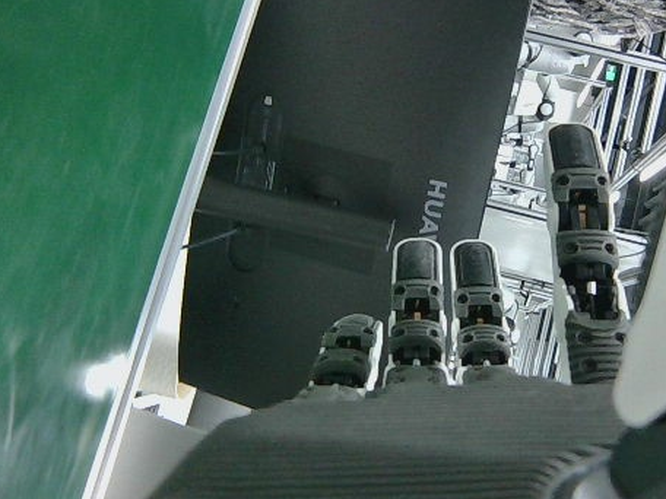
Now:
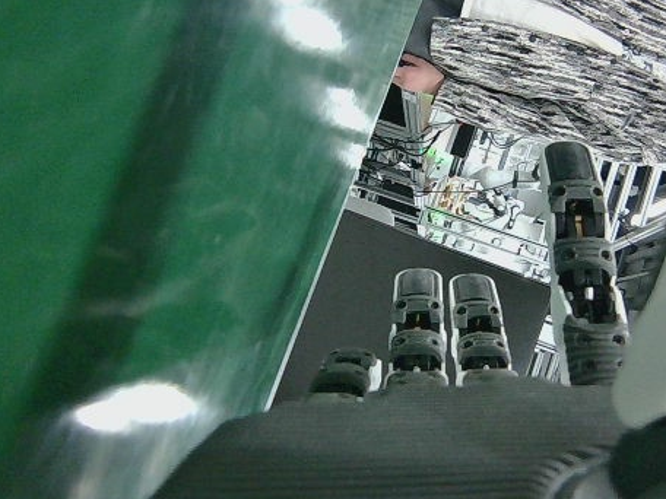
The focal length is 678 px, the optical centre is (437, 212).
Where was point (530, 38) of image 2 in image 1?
out of view
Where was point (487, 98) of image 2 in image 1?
out of view
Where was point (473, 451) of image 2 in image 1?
on the gripper
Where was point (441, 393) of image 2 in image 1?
on the gripper
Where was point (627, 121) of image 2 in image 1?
out of view
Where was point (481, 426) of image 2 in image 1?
on the gripper
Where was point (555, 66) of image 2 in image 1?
out of view
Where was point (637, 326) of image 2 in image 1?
on the gripper
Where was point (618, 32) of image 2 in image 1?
out of view
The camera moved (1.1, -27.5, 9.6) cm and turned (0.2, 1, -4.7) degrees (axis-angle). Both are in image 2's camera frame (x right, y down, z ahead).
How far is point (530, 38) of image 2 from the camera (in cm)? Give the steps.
In image 1: out of view, so can't triangulate
Depth by eye ≈ 150.5 cm
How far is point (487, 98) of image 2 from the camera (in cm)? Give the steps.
In image 1: out of view, so can't triangulate
Depth by eye ≈ 155.2 cm
